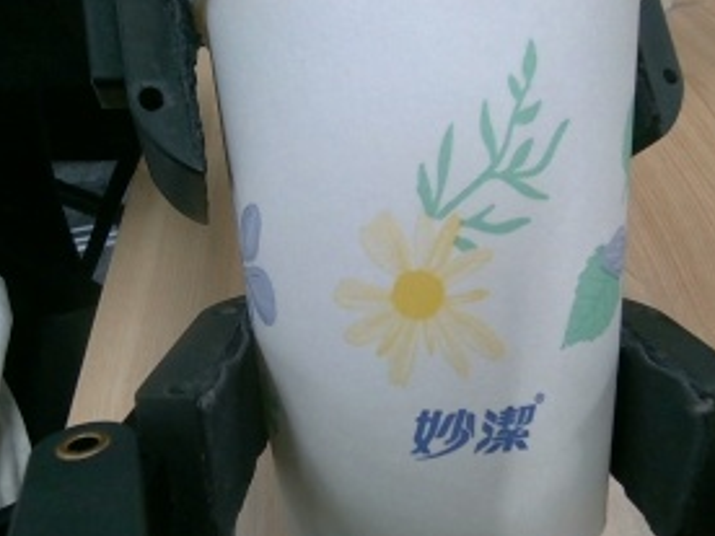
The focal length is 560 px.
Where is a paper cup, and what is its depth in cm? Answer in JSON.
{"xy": [428, 278], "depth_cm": 6.4}
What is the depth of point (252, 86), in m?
0.064
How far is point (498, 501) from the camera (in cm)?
7.1
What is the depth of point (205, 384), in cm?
6.7
